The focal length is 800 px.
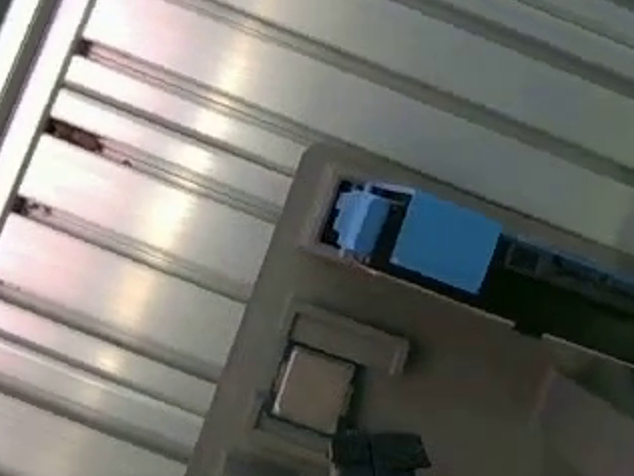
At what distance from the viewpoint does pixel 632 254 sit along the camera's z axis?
0.38m

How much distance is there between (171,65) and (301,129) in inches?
2.71

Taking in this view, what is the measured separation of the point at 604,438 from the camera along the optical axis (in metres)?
0.30

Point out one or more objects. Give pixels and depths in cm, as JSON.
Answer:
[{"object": "disk", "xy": [526, 274], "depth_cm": 22.5}, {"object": "holder", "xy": [568, 412], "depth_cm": 34.5}]

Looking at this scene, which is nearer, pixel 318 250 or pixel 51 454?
pixel 318 250

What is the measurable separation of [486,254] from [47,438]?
0.828 feet

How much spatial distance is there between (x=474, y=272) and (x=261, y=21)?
20.3 centimetres

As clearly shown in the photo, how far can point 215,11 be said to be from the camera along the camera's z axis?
0.38 metres

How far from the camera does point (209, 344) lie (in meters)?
0.38

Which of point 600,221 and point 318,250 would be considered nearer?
point 318,250

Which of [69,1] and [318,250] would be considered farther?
[69,1]

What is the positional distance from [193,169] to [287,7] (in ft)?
0.29

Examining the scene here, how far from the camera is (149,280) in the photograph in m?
0.38

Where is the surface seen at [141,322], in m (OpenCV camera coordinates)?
(-0.082, 0.039, 0.379)

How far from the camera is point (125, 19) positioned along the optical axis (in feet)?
1.21

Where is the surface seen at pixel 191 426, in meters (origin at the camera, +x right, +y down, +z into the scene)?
(-0.058, 0.087, 0.381)

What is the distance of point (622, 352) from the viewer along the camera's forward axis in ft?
0.75

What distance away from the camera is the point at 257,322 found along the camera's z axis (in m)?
0.37
